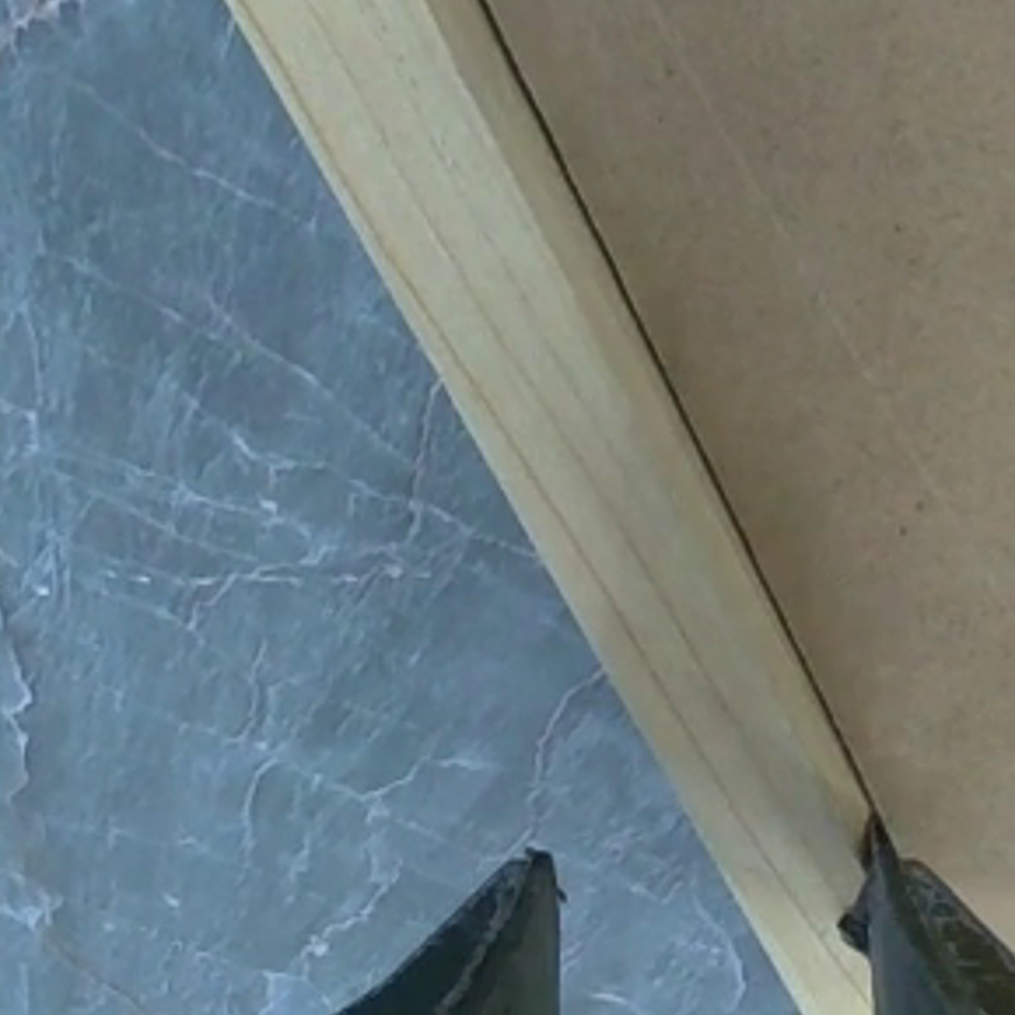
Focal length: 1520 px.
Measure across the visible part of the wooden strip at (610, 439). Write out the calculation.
Real size: about 1.7 cm
Opposite edges: (507, 497), (673, 405)
Size in the image = sqrt((673 - 507)^2 + (497 - 405)^2) = 190 px
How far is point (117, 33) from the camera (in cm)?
13.1
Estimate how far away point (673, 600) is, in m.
0.137
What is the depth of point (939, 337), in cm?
12.0
